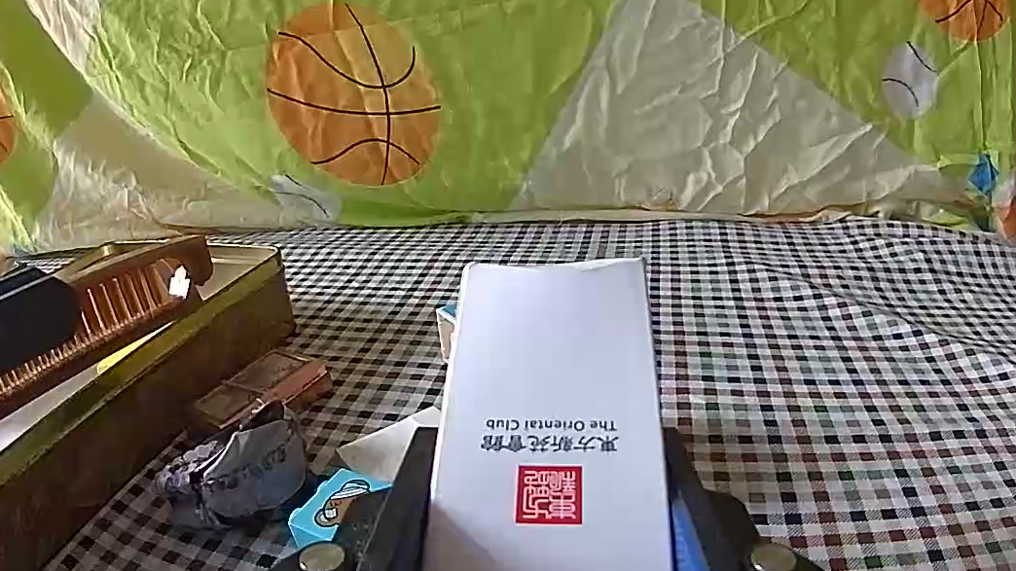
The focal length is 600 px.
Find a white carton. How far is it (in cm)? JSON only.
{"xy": [548, 473], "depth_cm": 9.8}
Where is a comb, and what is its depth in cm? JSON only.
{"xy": [137, 289], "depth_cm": 15.1}
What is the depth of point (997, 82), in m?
0.41
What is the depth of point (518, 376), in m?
0.11
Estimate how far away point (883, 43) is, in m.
0.42
